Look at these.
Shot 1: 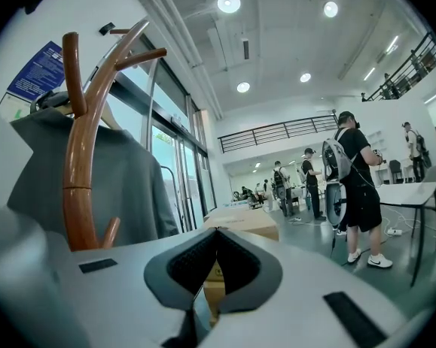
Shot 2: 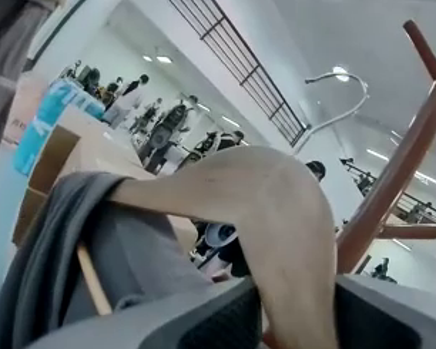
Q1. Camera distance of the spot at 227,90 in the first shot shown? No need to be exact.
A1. From the lens, the spot at 227,90 in the first shot shown is about 13 feet away.

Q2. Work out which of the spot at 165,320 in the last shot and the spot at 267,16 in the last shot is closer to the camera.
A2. For the spot at 165,320 in the last shot versus the spot at 267,16 in the last shot, closer to the camera is the spot at 165,320 in the last shot.

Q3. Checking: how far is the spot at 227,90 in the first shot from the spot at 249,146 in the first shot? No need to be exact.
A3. The distance of the spot at 227,90 in the first shot from the spot at 249,146 in the first shot is about 8 feet.

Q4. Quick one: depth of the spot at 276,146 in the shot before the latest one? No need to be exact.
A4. From where the picture was taken, the spot at 276,146 in the shot before the latest one is about 14 feet away.

